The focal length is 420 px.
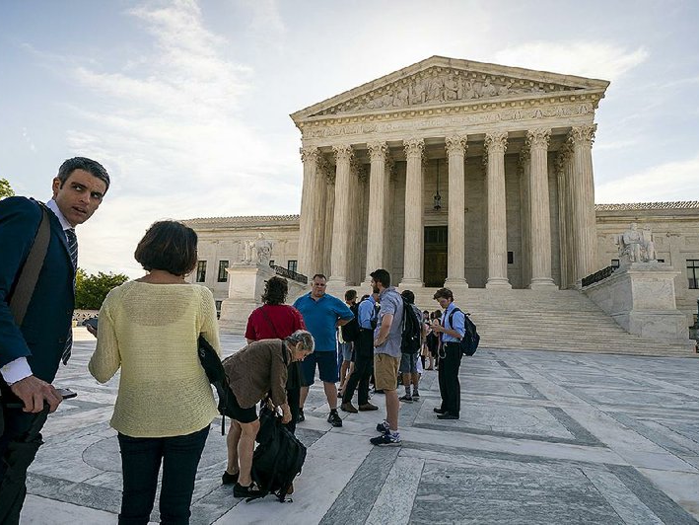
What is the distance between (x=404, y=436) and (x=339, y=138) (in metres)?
26.8

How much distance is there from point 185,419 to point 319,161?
1146 inches

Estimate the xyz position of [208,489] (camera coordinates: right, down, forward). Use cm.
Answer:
(-101, 163, 296)

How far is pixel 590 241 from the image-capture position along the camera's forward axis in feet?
80.1

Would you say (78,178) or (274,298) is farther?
(274,298)

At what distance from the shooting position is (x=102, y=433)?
4.13 m

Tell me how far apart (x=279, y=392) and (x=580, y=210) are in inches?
1041

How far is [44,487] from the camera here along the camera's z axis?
2.83 m

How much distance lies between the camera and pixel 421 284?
25.6m

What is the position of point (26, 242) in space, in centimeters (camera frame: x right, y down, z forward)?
(-132, -8, 166)

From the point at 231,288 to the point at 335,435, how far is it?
19525mm

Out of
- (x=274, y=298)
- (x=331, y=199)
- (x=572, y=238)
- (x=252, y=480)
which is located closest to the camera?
(x=252, y=480)

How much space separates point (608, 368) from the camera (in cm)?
1122

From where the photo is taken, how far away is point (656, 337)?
17061 millimetres

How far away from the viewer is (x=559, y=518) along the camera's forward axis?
2.73m

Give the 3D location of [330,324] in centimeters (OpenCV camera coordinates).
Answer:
(-24, 77, 521)

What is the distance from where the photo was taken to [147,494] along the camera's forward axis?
184 cm

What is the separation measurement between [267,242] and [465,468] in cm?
2213

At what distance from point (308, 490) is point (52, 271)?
7.38 feet

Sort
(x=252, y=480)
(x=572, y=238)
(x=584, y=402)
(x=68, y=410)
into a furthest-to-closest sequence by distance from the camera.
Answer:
(x=572, y=238)
(x=584, y=402)
(x=68, y=410)
(x=252, y=480)

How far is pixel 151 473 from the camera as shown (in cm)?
185

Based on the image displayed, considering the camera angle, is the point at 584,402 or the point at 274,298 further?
the point at 584,402

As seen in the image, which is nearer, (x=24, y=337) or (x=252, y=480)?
(x=24, y=337)
